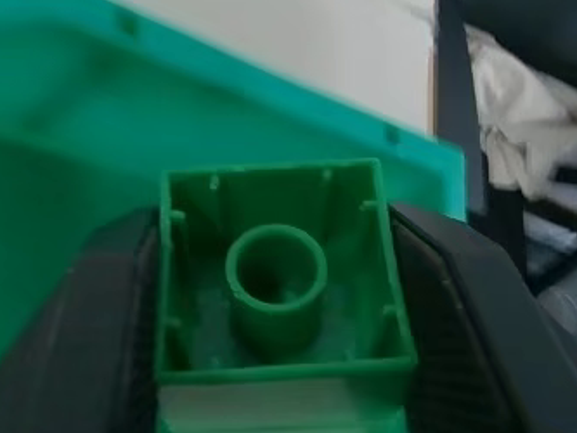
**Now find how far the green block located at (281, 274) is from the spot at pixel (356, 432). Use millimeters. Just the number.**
24

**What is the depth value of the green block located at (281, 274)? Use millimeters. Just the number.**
96

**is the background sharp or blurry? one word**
blurry

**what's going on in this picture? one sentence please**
a gripper with dark fingers is holding a hollow green block with a round tube in the middle, above a teal green tray.

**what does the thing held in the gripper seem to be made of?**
it looks like it's made of plastic.

